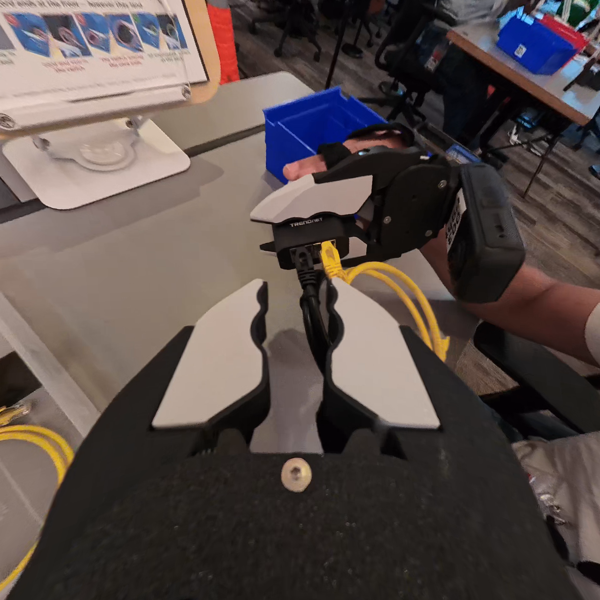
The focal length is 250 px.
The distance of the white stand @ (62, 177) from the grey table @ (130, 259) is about 18 cm.
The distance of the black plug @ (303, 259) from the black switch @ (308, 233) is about 2 cm.
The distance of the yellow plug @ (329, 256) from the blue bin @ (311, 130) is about 48 cm.
